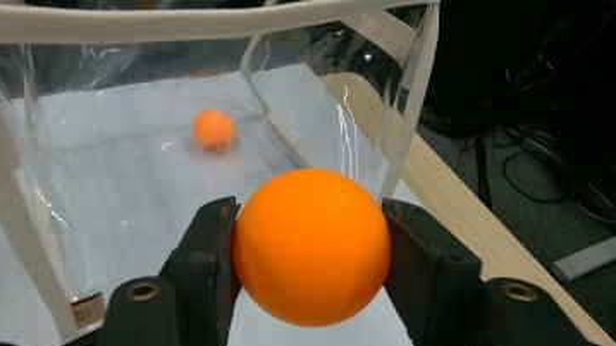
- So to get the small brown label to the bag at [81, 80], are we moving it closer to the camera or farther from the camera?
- Farther.
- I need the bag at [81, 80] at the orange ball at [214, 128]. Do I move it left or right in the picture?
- Right.
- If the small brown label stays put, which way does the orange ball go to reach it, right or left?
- Left.
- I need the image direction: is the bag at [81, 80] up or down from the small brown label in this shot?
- Up.
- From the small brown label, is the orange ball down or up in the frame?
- Up.
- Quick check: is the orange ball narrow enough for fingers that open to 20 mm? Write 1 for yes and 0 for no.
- 0
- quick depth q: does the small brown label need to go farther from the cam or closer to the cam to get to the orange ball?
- Farther.
